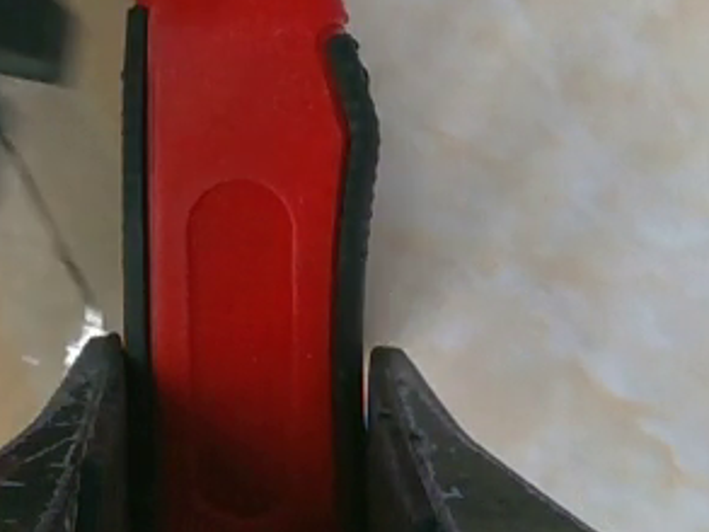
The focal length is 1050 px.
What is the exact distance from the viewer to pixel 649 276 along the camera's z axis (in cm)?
36.4

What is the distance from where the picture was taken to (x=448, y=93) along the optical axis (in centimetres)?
38.4

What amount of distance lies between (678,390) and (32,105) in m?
0.227

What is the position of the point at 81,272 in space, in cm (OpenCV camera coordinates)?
(-6.9, 0.1, 25.9)

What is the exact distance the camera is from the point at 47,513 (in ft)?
0.278

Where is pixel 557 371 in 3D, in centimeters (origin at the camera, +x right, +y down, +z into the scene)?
(6.9, 3.5, 36.3)

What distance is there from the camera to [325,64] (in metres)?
0.125

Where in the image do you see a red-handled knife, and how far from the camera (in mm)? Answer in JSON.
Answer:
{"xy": [238, 117], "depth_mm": 124}

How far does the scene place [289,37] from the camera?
0.409 ft

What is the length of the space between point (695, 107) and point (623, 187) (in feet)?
0.125

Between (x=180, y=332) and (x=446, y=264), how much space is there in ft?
0.844

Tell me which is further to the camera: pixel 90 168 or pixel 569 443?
pixel 569 443

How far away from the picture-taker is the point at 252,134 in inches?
4.86

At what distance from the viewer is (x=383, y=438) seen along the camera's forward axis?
0.110 meters

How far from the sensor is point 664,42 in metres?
0.376

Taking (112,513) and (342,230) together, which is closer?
(112,513)
